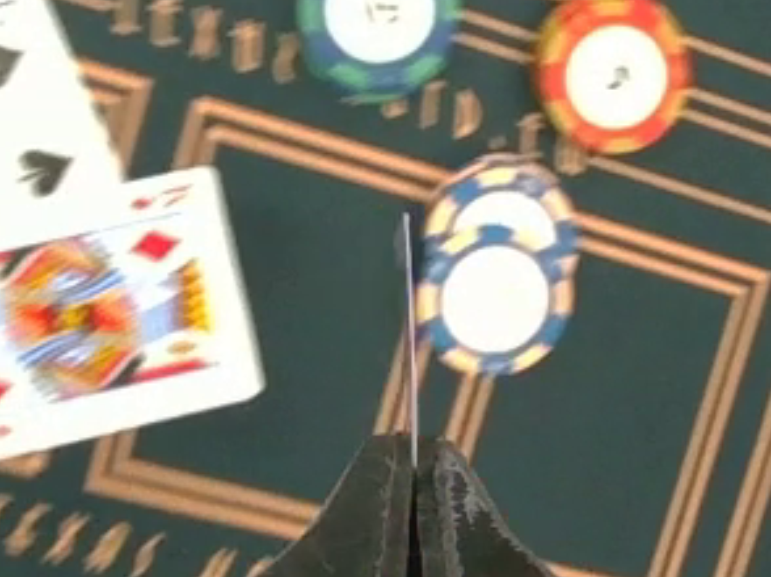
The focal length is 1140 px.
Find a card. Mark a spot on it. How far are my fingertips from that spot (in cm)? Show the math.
Where the fingertips would meet: at (409, 527), depth ≈ 14.8 cm
Card: at (66, 323), depth ≈ 30.0 cm
Forward = object depth - fingertip depth = 30.0 - 14.8 = 15.2 cm
Right of the fingertips ≈ -9.2 cm
Down from the fingertips ≈ -2.6 cm
Total distance = √(forward² + right² + down²) = √(15.2² + (-9.2)² + (-2.6)²) = 18.0 cm
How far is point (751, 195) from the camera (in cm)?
32.9
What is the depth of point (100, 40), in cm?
29.4
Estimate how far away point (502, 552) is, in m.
0.10
